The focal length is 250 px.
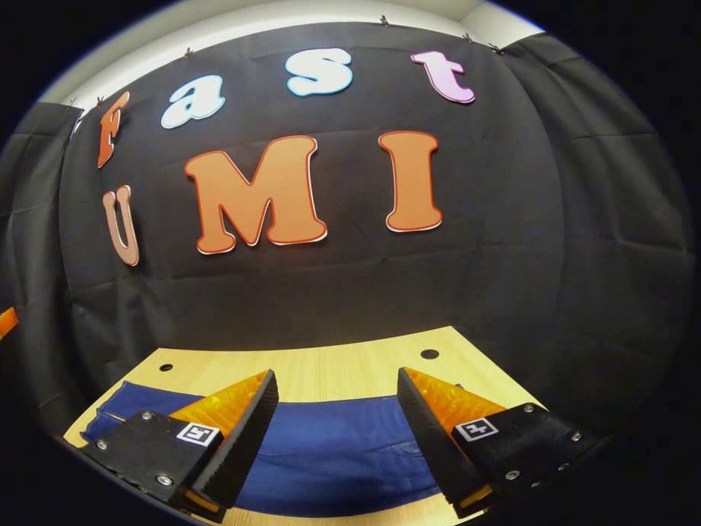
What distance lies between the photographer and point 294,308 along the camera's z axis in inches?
27.12

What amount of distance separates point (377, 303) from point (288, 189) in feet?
1.465

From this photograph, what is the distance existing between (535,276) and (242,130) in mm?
1119

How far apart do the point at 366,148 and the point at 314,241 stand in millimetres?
331

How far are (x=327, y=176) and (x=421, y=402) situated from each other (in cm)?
62.2

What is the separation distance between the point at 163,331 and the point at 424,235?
0.983 m

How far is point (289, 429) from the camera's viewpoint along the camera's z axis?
14.67 inches

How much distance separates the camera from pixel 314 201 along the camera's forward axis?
61.9cm

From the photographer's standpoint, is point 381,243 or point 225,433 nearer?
point 225,433

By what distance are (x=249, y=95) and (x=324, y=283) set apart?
726mm

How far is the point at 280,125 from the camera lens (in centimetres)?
58.3

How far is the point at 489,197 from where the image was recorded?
675mm

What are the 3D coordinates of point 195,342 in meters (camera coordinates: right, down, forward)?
(-0.548, 0.324, 0.696)

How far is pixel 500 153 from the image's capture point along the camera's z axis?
2.144 ft

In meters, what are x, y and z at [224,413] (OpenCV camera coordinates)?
(-0.057, 0.081, 0.082)

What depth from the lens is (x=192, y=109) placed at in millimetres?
522

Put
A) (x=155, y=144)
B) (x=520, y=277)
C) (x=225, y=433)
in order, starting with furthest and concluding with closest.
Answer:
(x=520, y=277), (x=155, y=144), (x=225, y=433)

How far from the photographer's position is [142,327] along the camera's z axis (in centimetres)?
66.3

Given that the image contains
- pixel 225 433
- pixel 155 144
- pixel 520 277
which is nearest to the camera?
pixel 225 433

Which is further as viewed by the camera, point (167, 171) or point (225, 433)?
point (167, 171)

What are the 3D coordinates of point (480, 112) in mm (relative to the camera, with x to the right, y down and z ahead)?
(494, -621, 630)

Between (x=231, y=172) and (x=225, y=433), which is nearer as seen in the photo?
(x=225, y=433)

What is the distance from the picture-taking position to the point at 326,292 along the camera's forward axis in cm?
68.4
